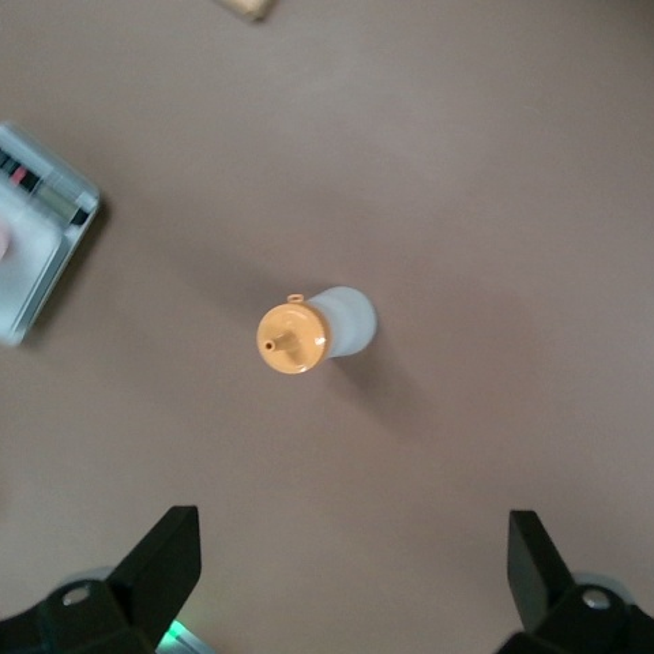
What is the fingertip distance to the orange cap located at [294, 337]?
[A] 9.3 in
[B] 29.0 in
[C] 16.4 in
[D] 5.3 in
[A]
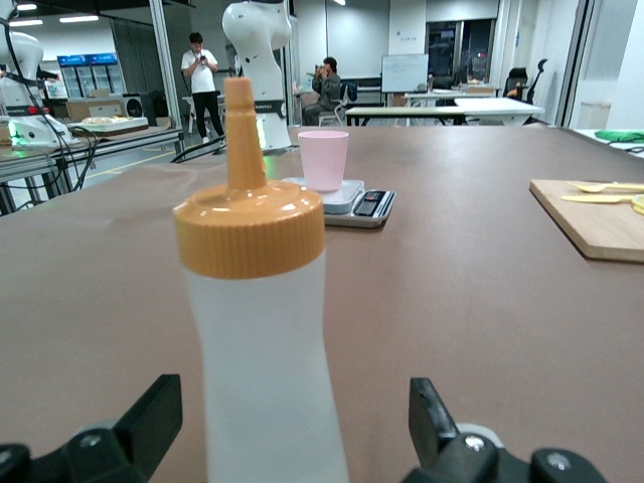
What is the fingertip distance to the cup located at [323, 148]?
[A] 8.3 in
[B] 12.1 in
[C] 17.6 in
[C]
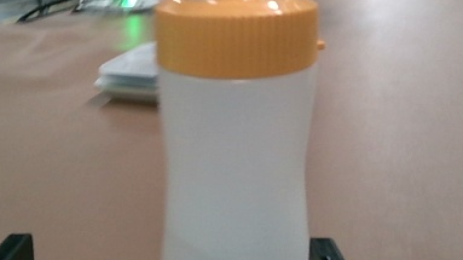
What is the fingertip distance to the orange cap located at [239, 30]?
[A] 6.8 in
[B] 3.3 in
[B]
